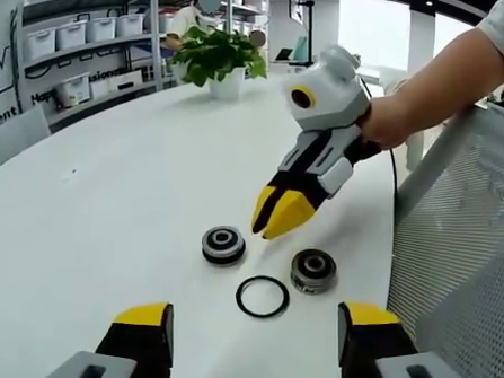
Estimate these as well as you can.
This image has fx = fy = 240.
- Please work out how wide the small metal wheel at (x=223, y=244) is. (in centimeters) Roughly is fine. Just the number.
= 4
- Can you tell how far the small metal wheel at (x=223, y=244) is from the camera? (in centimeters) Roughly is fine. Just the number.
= 22
